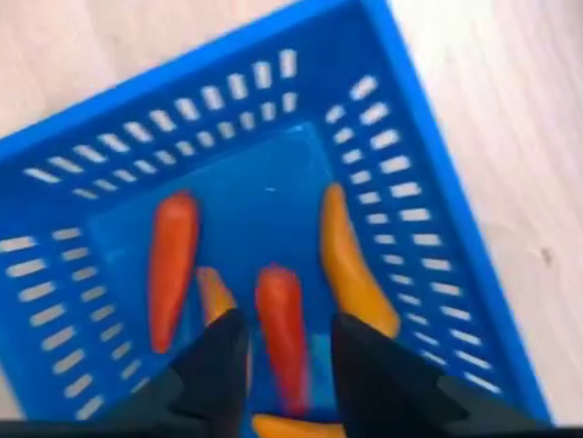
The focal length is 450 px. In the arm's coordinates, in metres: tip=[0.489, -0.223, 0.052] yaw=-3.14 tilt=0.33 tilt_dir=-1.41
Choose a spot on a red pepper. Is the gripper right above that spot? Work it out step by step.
Red pepper: at (282, 332)
Going straight down, the gripper lands at: (290, 309)
Gap right in the image: about -0.002 m
Gap up in the image: about -0.008 m
Image right, in the arm's axes = (cos(yaw), sin(yaw)) = (cos(-3.14), sin(-3.14)) = (-1.000, -0.002)
Image up, in the arm's axes = (-sin(yaw), cos(yaw)) = (0.002, -1.000)
Move = gap right * image right + gap up * image up = -0.002 * (-1.000, -0.002) + (-0.008) * (0.002, -1.000) = (0.002, 0.008) m
New position = tip + move = (0.489, -0.223) + (0.002, 0.008) = (0.491, -0.215) m
Distance to move = sqrt(0.002^2 + 0.008^2) = 0.008 m
Lined up (within 0.02 m)? 0.008 < 0.02, so yes
